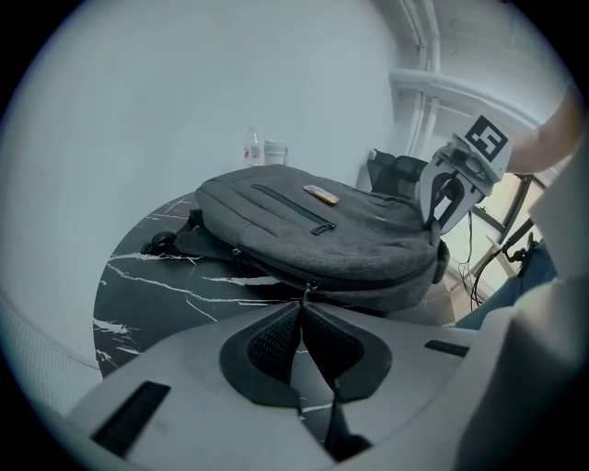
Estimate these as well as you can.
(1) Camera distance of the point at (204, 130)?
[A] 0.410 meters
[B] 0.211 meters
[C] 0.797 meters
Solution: [A] 0.410 meters
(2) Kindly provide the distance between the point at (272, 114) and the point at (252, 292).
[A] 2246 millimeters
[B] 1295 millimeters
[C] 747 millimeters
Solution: [C] 747 millimeters
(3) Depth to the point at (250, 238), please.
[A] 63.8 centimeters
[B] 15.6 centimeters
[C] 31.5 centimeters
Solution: [B] 15.6 centimeters
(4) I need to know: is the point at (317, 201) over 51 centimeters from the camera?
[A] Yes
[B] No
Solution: [B] No
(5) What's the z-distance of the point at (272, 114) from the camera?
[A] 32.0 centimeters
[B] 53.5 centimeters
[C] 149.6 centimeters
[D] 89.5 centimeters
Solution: [B] 53.5 centimeters
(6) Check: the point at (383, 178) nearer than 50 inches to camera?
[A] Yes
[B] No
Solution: [A] Yes
